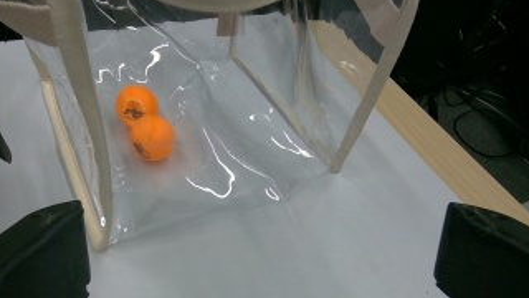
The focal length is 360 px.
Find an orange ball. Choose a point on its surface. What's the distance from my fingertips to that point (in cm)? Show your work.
Where the fingertips would meet: at (259, 212), depth ≈ 11.2 cm
Orange ball: at (152, 136), depth ≈ 31.7 cm
Forward = object depth - fingertip depth = 31.7 - 11.2 = 20.5 cm
Right of the fingertips ≈ -7.8 cm
Down from the fingertips ≈ -5.5 cm
Distance = sqrt(forward^2 + right^2 + down^2) = sqrt(20.5^2 + (-7.8)^2 + (-5.5)^2) = 22.6 cm
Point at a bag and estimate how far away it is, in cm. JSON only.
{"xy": [262, 67], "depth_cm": 42.9}
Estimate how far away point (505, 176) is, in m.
1.356
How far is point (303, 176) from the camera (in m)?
0.351
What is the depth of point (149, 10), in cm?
41.6
